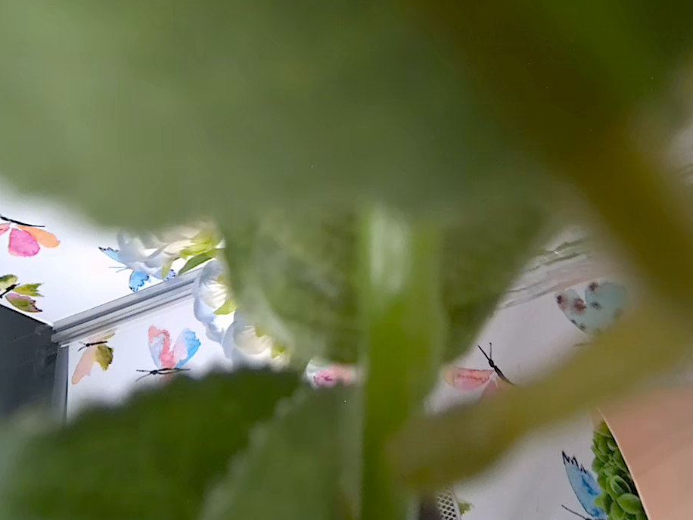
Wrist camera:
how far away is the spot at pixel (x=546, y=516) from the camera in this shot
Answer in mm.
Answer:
645 millimeters.
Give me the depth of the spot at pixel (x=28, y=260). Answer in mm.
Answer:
831 millimeters.
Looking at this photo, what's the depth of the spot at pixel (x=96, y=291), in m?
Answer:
0.933 meters.
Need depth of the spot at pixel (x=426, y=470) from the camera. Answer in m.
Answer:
0.082 meters.
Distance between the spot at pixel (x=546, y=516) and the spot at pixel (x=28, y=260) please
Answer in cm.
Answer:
82.1 centimeters.
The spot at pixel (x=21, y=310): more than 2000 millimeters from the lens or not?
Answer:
No.
